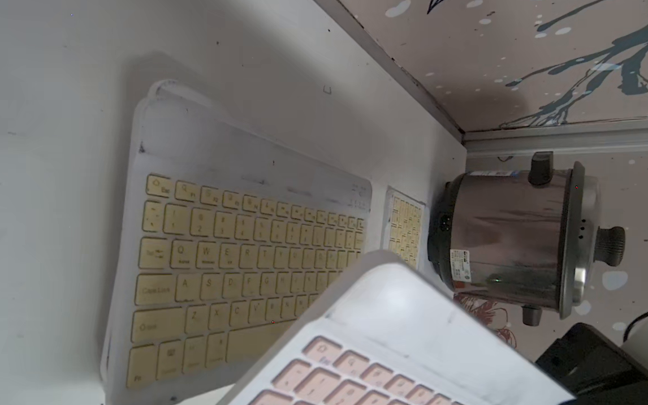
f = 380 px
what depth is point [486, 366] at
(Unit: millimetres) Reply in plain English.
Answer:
The distance from the camera to point [486, 366] is 174 mm.
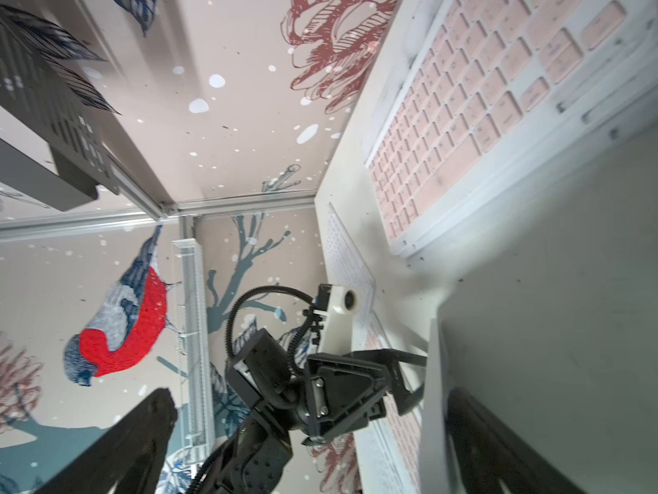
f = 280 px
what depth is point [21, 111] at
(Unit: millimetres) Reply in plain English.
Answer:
The distance from the camera to point [21, 111] is 190 mm.
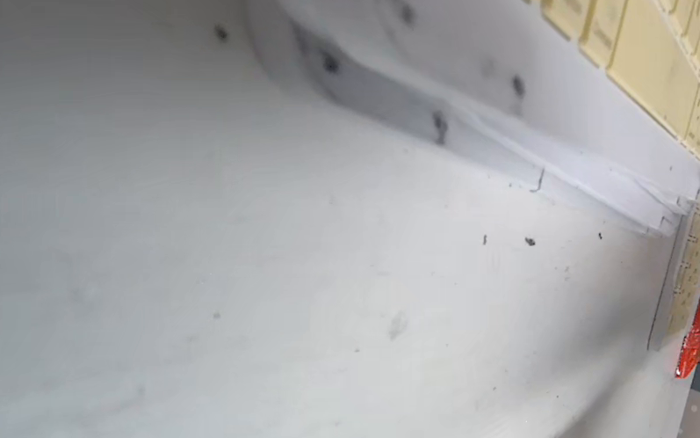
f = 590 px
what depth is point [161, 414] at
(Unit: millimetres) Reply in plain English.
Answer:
The distance from the camera to point [161, 414] is 81 mm.
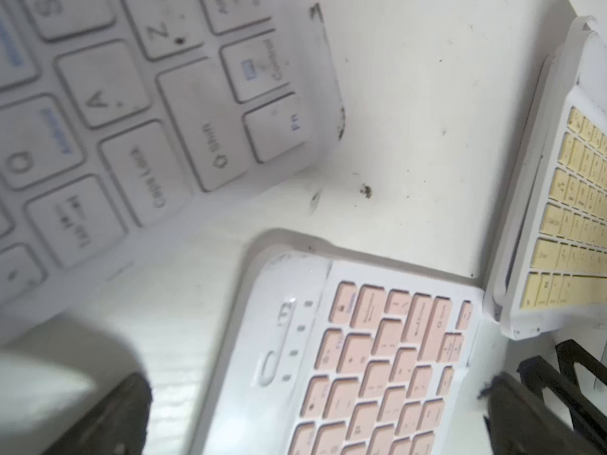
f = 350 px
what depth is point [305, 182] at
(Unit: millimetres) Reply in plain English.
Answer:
The distance from the camera to point [305, 182] is 110 mm.
